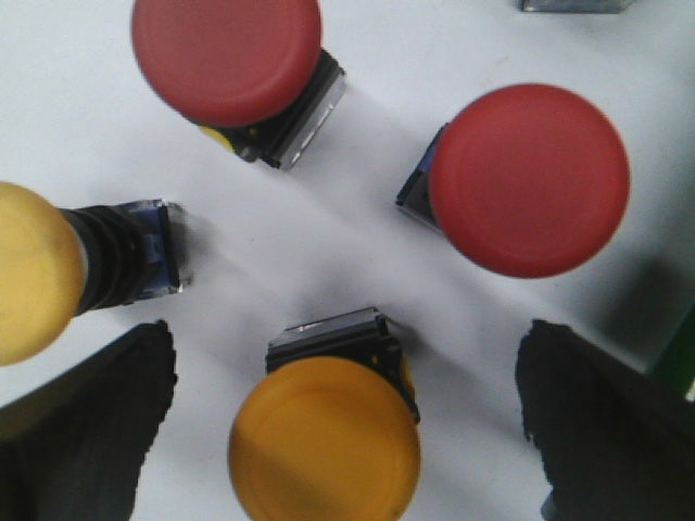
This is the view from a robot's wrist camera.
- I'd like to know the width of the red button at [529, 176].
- 1.5 in.
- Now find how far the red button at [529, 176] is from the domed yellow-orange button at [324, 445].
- 2.6 in.
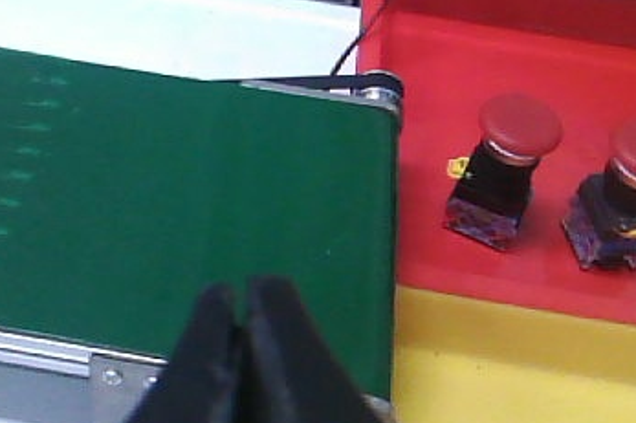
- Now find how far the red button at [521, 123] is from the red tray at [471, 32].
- 6.9 in.
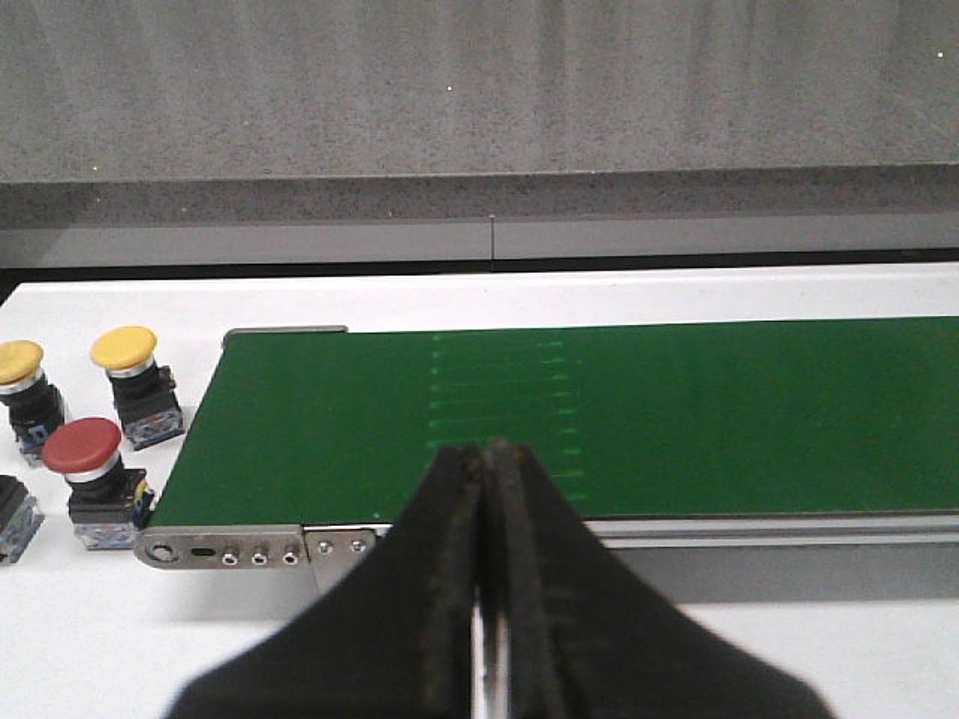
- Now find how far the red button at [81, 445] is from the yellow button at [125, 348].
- 3.2 in.
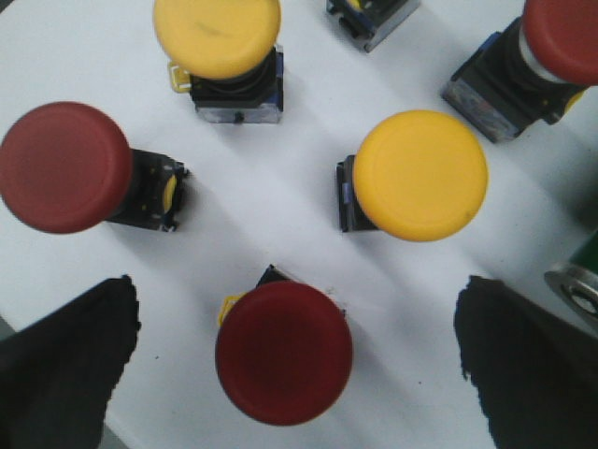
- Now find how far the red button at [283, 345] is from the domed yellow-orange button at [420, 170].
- 2.4 in.
